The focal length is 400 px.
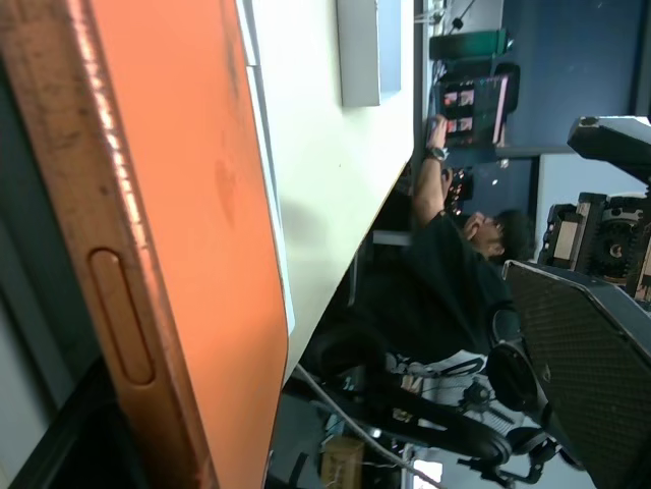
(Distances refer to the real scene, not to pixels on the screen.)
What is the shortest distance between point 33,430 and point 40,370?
0.011m

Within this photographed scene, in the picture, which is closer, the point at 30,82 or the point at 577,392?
the point at 30,82

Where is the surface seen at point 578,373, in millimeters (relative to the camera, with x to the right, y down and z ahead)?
(46, 23, 71)

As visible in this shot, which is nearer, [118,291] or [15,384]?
[118,291]

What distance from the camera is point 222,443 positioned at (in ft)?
0.208

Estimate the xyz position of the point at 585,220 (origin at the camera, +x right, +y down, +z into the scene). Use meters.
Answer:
(0.107, -0.011, 0.161)

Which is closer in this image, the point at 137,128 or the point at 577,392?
the point at 137,128

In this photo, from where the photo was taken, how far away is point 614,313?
0.209 feet

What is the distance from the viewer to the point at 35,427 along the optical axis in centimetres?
7.4

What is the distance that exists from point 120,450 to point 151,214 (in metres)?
0.033

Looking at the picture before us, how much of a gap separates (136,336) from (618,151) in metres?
0.175

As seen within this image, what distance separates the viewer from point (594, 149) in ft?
0.499

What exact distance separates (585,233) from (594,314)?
0.112m

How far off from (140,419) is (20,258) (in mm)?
40

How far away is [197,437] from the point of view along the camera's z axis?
0.056m

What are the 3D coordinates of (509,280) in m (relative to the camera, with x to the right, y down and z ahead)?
(0.046, 0.008, 0.098)

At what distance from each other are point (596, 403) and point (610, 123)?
12.8cm

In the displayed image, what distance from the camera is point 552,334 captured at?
7.9 centimetres

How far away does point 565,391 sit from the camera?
0.245 ft

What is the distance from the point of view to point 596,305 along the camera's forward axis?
0.066 metres

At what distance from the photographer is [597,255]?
0.508 feet
